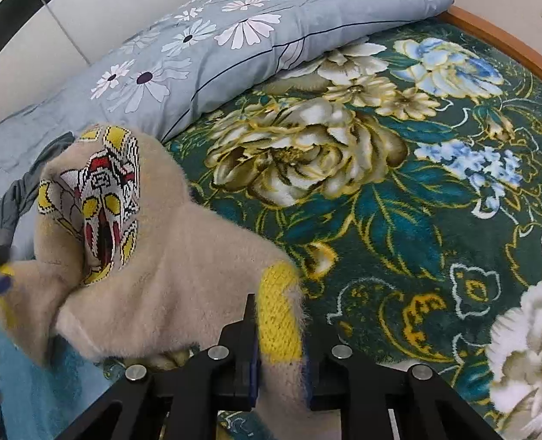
(1) The light-blue duvet @ 231,36 is how far from the camera?
Solution: 37.0 cm
(2) Which is farther out, the yellow-banded cuff @ 279,308 or the floral blanket @ 426,196?
Solution: the floral blanket
(3) Report the depth difference of the spot at 71,232 with respect to the spot at 488,193.
Solution: 6.3 cm
(4) Guess how far the spot at 132,254 is from the lens.
Solution: 25.8 cm
(5) between the spot at 428,153 and the spot at 212,96 which is further from camera
Solution: the spot at 212,96
(6) how far away is the floral blanket @ 426,196 from the light-blue duvet @ 231,36
Solution: 39.3 cm
